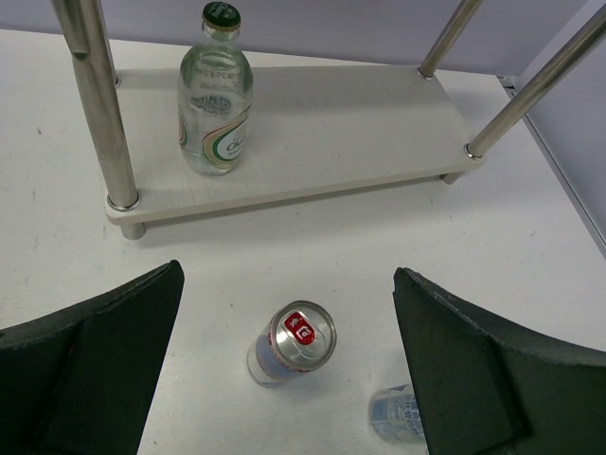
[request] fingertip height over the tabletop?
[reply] I'd estimate 26.5 centimetres.
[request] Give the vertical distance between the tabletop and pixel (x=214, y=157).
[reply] Its height is 10.3 centimetres.
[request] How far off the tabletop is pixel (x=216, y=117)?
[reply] Its height is 15.7 centimetres.
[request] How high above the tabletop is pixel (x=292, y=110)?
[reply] Its height is 6.5 centimetres.
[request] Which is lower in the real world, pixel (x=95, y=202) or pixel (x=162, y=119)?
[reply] Pixel (x=95, y=202) is lower.
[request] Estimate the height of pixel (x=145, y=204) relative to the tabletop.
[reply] It's 6.5 centimetres up.
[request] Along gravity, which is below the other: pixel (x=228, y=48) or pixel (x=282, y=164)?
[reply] It's pixel (x=282, y=164).
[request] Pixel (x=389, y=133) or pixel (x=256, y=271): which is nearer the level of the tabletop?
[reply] It's pixel (x=256, y=271).
